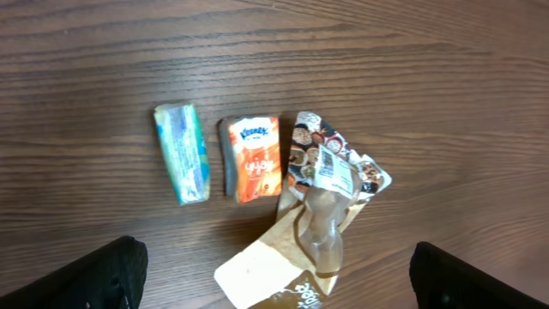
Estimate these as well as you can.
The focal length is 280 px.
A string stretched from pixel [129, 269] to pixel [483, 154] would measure 52.1 cm.
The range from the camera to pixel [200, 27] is 23.9 cm.
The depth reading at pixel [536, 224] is 55.9 cm.
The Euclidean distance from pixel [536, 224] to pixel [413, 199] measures 38.3 cm.
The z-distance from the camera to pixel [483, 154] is 44.4 cm.
